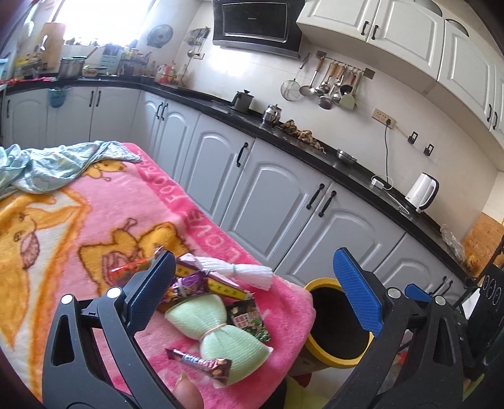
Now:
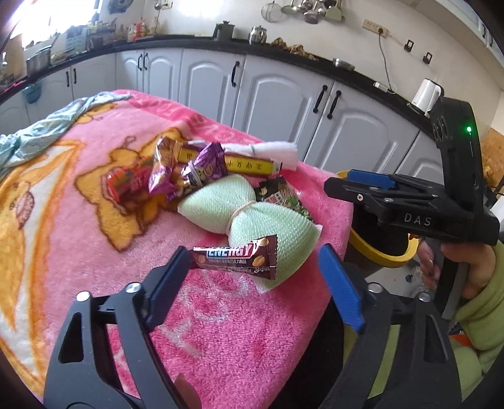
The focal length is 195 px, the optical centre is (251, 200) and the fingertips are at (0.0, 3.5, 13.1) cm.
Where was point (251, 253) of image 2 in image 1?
[213, 367]
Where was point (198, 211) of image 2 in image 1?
[180, 323]
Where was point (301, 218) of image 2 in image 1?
[257, 343]
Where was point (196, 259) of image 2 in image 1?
[174, 356]
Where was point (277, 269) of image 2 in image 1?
[229, 377]
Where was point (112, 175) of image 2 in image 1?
[113, 260]
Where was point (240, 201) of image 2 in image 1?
[213, 323]
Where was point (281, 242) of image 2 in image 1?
[237, 359]
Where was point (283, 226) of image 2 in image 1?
[241, 348]
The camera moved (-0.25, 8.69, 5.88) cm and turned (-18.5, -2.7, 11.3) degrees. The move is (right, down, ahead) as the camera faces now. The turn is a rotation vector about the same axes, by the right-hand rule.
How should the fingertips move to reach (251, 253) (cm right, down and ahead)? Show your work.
In image 1: (213, 367)
Lens distortion: too large to triangulate
Depth ≈ 13.8 cm
Right of the camera = (x - centre x) × depth / focal length = (251 - 251) × 13.8 / 195 = 0.0 cm
Down from the camera = (y - centre y) × depth / focal length = (253 - 200) × 13.8 / 195 = 3.8 cm
From the fingertips = (right, down, depth) - fingertips = (0.0, 3.8, 13.8) - (0.0, 3.5, 13.1) = (0.0, 0.3, 0.7) cm
Between the fingers? maybe
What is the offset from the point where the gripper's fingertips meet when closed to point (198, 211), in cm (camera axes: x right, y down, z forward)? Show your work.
In image 1: (180, 323)
Lens distortion: too large to triangulate
Depth ≈ 18.1 cm
Right of the camera ≈ -5.1 cm
Down from the camera ≈ 1.1 cm
From the fingertips = (right, down, depth) - fingertips = (-5.1, 1.1, 18.1) - (0.0, 3.5, 13.1) = (-5.1, -2.4, 5.0) cm
Between the fingers? no
